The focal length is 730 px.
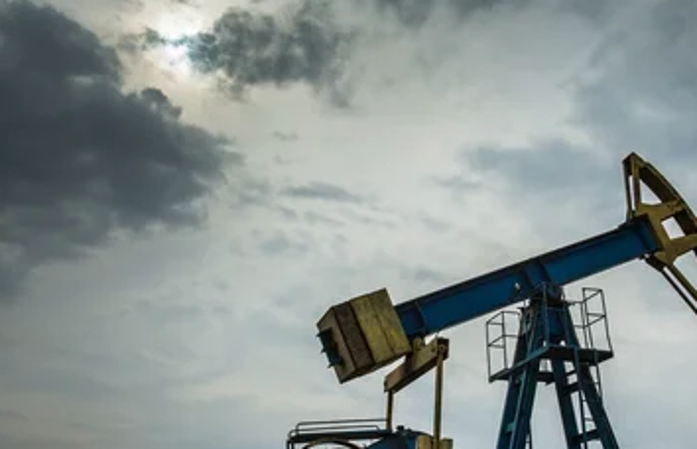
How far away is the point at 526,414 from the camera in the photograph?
9112 mm

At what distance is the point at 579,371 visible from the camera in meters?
9.49

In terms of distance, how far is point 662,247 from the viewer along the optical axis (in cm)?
1065

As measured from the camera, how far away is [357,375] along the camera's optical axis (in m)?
8.15

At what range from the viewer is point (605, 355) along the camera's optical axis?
970 cm

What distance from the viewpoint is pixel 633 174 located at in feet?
36.2

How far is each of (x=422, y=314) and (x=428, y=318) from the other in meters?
0.10

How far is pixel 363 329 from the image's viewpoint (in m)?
8.16

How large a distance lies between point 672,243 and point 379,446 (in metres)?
5.63

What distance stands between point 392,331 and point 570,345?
9.19 feet

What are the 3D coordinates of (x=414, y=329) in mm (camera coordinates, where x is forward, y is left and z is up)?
(8833, -814, -1301)

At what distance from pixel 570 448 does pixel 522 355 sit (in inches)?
54.9

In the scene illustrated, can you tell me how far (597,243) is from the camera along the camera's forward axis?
34.1ft

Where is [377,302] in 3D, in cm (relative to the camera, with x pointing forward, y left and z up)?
(837, -34, -91)

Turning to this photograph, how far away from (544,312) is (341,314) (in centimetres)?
296

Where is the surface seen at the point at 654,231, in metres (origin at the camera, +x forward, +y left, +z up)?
(10.68, -4.55, -0.12)

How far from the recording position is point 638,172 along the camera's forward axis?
11.1 meters
